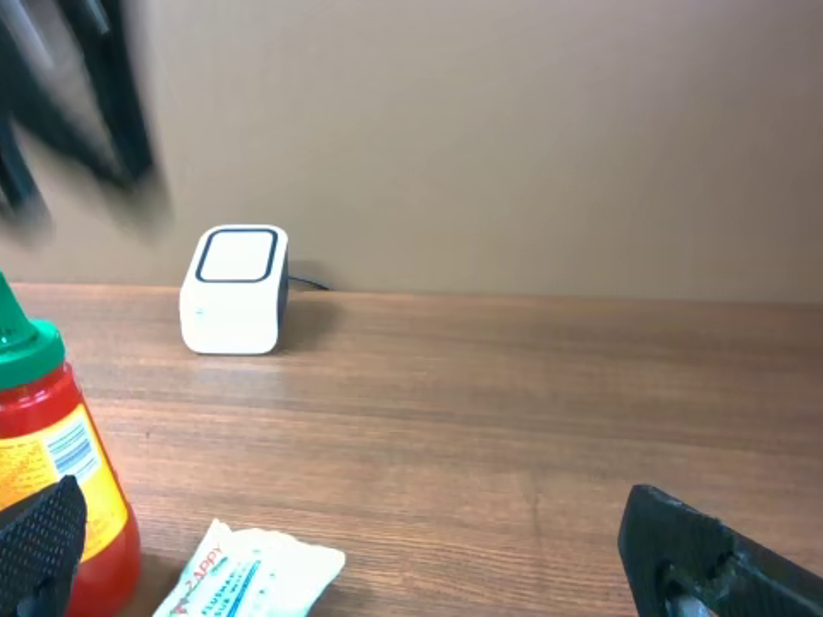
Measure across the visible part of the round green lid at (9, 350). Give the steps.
Physical size ≈ 4.1 cm
Edge pixels: (9, 288), (9, 388)
Apparent size = 388 - 288 = 100 px
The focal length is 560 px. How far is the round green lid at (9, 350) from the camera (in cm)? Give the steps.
Depth = focal length × physical size / apparent size = 560 × 4.1 / 100 = 23.0 cm
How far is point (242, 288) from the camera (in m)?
0.501
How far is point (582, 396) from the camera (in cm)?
44.6
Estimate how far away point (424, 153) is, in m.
0.569
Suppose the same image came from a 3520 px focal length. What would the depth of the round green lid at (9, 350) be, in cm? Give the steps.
Depth = focal length × physical size / apparent size = 3520 × 4.1 / 100 = 144.3 cm
